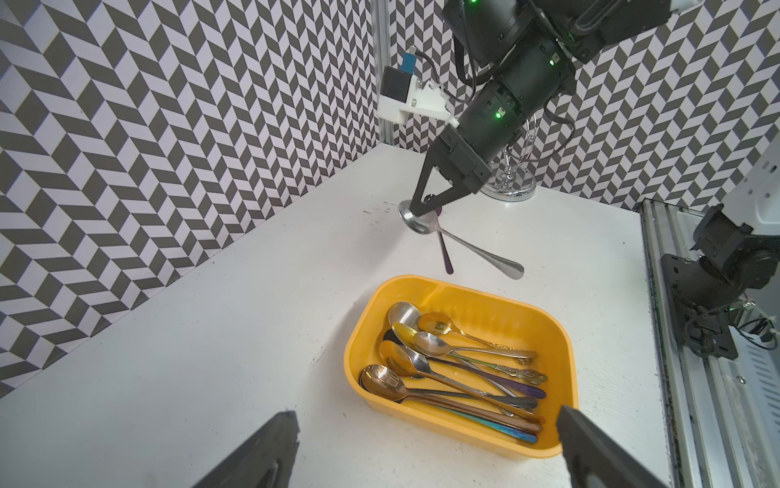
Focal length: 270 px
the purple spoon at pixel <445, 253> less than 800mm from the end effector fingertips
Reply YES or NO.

YES

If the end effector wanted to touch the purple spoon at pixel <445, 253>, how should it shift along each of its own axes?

right: 68mm, down: 128mm, forward: 375mm

